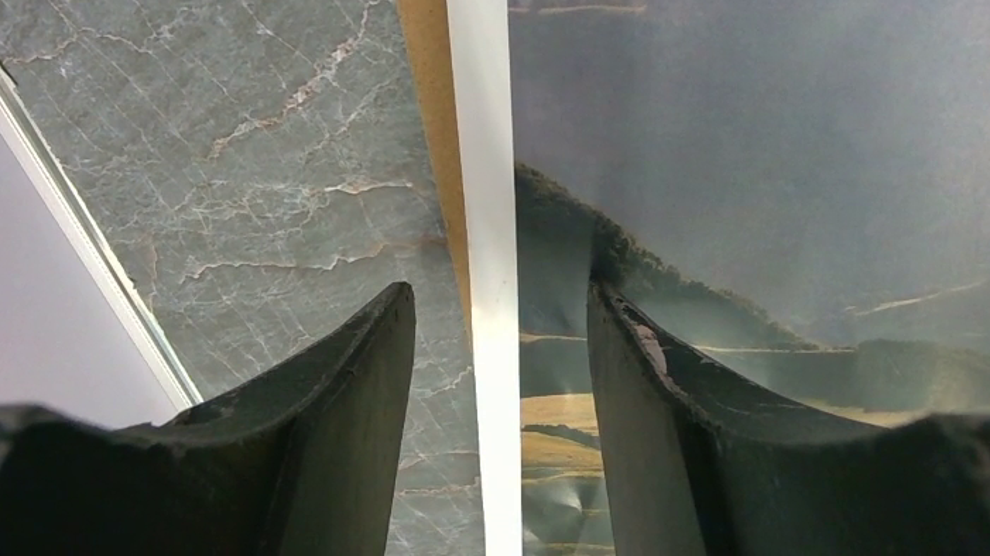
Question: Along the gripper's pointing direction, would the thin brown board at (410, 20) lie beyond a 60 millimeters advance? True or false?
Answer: False.

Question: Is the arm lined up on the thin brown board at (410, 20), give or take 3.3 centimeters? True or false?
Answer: False.

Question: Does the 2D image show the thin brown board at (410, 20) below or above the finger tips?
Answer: Above.

